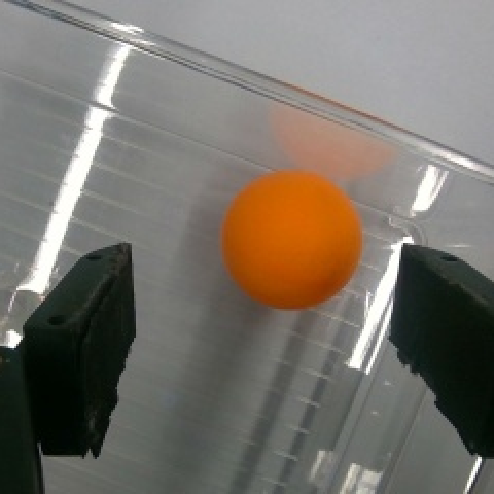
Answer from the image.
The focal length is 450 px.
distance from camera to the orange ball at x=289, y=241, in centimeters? 11.9 centimeters
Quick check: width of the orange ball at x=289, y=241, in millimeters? 40 millimeters
